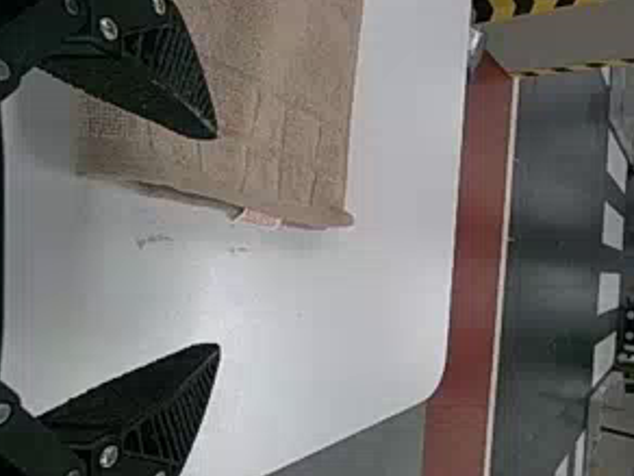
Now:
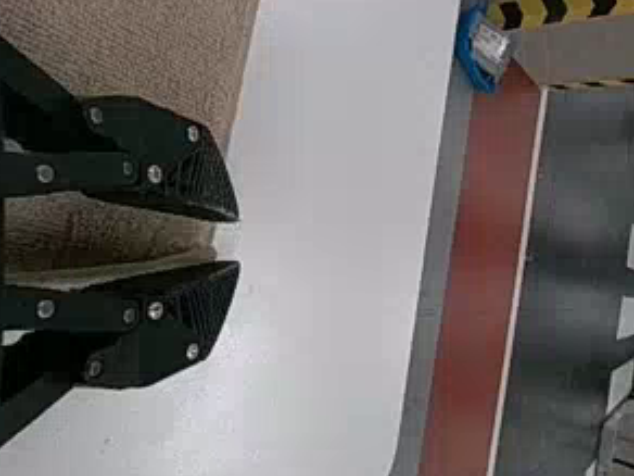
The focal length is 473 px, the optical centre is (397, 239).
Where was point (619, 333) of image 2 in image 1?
[600, 309]
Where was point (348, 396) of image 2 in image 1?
[414, 316]
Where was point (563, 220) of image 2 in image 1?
[539, 203]
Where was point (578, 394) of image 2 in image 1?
[564, 371]
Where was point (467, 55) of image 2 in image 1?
hidden
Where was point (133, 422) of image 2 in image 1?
[304, 315]
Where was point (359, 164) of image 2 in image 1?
[412, 144]
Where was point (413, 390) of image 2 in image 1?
hidden
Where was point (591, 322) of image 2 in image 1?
[572, 300]
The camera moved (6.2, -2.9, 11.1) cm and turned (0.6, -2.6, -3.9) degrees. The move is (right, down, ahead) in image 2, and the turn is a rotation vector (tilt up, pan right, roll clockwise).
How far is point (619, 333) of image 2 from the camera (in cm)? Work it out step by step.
Same point in image 1: (600, 309)
Lens distortion: small
With the camera's turn undone = (600, 309) rotated by (-0.6, 2.6, 3.9) degrees = (621, 330)
Disparity in y = 330 - 333 = -3 px, too small to triangulate
Depth ≈ 604.6 cm
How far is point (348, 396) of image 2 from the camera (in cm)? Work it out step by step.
Same point in image 1: (414, 316)
Lens distortion: small
With the camera's turn undone = (414, 316) rotated by (-0.6, 2.6, 3.9) degrees = (430, 323)
Disparity in x = 430 - 348 = 82 px
Pixels from centre = 430 - 397 = 33 px
Depth = (focal length × move right - pixels from centre × move ahead) / disparity = (473 × 6.2 - 33 × 11.1) / 82 = (2932.6 - 366.3) / 82 = 2566.3 / 82 = 31.3 cm
